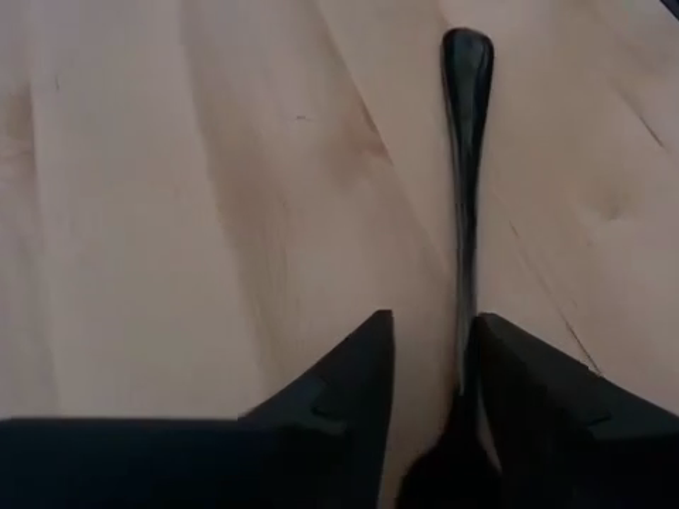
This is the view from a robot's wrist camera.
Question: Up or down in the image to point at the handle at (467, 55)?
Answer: up

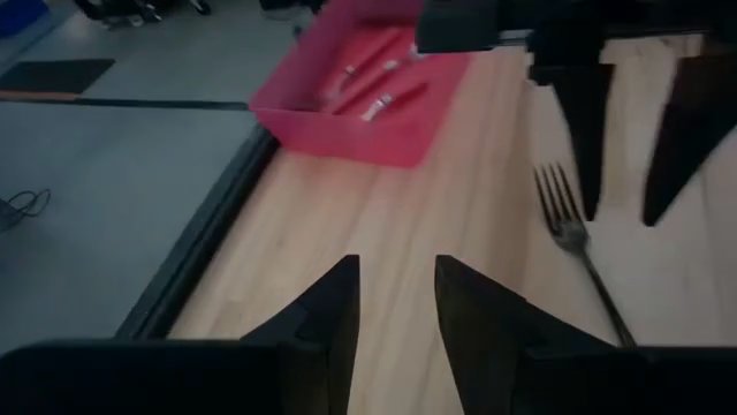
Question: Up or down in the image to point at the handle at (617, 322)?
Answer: down

